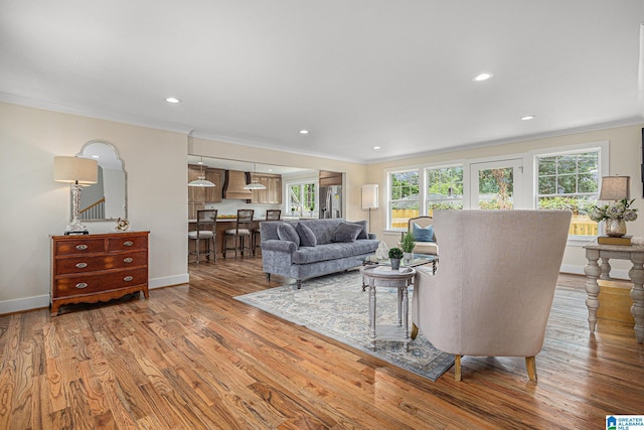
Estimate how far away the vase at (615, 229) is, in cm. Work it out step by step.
Edges: (604, 229), (626, 229)
Actual span ~ 19.8 cm
Apparent span = 626 - 604 = 22 px
Focal length ~ 310 px
Distance = focal length * actual span / apparent span = 310 * 19.8 / 22 = 279.0 cm
